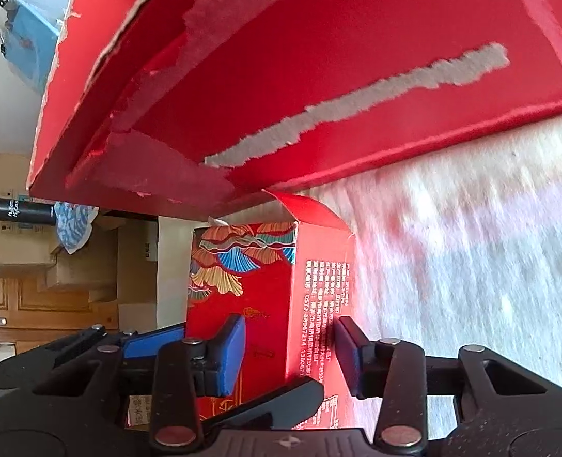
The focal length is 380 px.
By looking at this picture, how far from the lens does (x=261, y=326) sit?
156 millimetres

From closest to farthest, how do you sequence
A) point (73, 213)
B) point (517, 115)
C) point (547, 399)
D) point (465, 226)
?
point (547, 399) < point (517, 115) < point (465, 226) < point (73, 213)

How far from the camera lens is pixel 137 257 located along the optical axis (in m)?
1.312

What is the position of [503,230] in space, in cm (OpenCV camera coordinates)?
(8.9, 0.1, 13.6)

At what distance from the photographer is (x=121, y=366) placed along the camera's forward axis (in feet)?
0.275

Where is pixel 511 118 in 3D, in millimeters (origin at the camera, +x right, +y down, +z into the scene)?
(86, -41, 121)

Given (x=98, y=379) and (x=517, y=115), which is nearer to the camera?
(x=98, y=379)

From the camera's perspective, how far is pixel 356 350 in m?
0.107

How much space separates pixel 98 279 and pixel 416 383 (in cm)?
130.7

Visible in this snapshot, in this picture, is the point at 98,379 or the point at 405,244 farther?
the point at 405,244

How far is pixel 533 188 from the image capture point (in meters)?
0.127

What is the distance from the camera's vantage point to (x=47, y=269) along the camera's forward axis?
1084 millimetres

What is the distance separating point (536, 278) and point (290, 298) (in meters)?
0.098

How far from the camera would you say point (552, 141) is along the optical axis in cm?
12.1

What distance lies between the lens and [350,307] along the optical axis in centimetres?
17.6

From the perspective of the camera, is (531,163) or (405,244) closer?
(531,163)

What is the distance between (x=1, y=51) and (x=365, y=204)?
1041 millimetres

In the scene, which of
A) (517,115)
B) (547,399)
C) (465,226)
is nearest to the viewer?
(547,399)

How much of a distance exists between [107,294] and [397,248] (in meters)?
1.291

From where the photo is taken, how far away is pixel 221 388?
96mm

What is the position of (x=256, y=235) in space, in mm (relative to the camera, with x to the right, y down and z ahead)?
(-10, 3, 156)

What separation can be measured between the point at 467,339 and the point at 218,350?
103mm

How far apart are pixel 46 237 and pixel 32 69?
523mm
